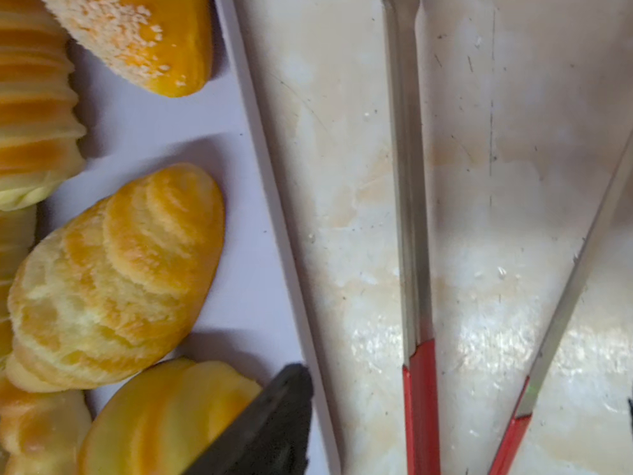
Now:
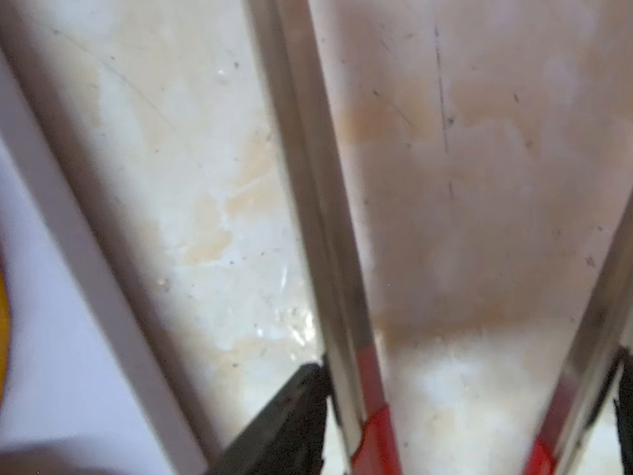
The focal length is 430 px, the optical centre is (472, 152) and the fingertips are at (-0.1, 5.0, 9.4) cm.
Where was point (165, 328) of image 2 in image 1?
[306, 267]
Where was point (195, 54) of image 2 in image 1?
[354, 103]
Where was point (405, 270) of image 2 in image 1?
[456, 251]
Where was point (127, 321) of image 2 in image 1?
[290, 258]
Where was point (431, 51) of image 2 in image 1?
[488, 115]
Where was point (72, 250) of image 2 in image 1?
[273, 210]
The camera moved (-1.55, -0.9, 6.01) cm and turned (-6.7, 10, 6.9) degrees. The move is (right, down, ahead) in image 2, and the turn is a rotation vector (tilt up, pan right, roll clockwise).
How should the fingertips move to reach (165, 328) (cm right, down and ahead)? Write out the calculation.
In image 1: (306, 267)
Lens distortion: small
With the camera's turn undone = (306, 267) rotated by (6.7, -10, -6.9) degrees = (232, 247)
Shift in y = 247 - 328 = -81 px
Pixels from centre = 247 - 152 = 95 px
Depth = (focal length * move down - pixels from centre * move ahead) / shift = (430 * (-0.9) - 95 * 6.01) / (-81) = (-387 - 570.95) / (-81) = -957.95 / (-81) = 11.8 cm
Right of the camera: about -8.5 cm
Down from the camera: about 4.6 cm
Offset = (right, down, depth) - fingertips = (-8.5, 4.6, 11.8) - (-0.1, 5.0, 9.4) = (-8.4, -0.4, 2.4) cm
If I closed now, would that point be between the fingertips? no
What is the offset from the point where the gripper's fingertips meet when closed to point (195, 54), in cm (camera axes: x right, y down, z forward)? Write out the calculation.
In image 1: (354, 103)
Lens distortion: small
With the camera's turn undone = (354, 103) rotated by (6.7, -10, -6.9) degrees = (256, 67)
Shift in x = 256 - 195 = 61 px
Pixels from centre = 256 - 472 = -216 px
Depth = (focal length * move right - pixels from centre * move ahead) / shift = (430 * (-1.55) - (-216) * 6.01) / 61 = (-666.5 - (-1298.16)) / 61 = 631.66 / 61 = 10.4 cm
Right of the camera: about -6.7 cm
Down from the camera: about -2.2 cm
Offset = (right, down, depth) - fingertips = (-6.7, -2.2, 10.4) - (-0.1, 5.0, 9.4) = (-6.6, -7.2, 1.0) cm
If I closed now, would that point be between the fingertips? no
